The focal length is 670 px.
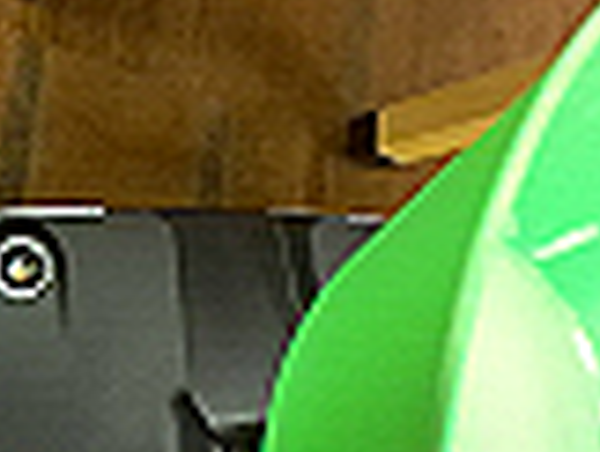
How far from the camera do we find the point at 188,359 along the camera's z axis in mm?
703

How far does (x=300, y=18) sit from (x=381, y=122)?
0.238 meters

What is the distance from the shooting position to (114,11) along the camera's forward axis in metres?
0.988

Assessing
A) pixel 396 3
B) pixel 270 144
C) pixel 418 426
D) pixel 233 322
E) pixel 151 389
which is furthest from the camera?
pixel 396 3

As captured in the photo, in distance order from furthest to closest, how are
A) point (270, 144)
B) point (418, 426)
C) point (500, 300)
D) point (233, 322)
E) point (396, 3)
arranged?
point (396, 3) > point (270, 144) > point (233, 322) > point (500, 300) > point (418, 426)

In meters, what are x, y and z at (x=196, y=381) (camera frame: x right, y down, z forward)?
(-0.109, 0.164, 0.700)

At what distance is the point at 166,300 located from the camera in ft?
2.198

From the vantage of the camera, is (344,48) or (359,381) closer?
(359,381)

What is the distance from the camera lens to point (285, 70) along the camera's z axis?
1198 mm

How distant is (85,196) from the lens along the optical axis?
0.924 m

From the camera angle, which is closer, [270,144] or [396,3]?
[270,144]

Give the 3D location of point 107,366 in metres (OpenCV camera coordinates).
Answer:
(-0.180, 0.133, 0.612)

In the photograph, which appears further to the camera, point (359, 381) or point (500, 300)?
point (500, 300)

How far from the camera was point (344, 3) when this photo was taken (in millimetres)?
1309

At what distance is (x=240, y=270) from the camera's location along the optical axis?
79.0 cm

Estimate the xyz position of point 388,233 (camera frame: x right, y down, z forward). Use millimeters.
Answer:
(19, 2, 156)

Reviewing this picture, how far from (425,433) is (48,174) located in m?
0.870

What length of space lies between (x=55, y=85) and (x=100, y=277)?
1.344ft

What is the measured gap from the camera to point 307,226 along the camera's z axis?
841mm

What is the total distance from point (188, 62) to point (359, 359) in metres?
0.997

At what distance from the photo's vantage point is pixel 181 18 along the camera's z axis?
1067 millimetres

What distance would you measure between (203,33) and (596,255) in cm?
97.9

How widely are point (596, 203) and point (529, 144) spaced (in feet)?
0.277
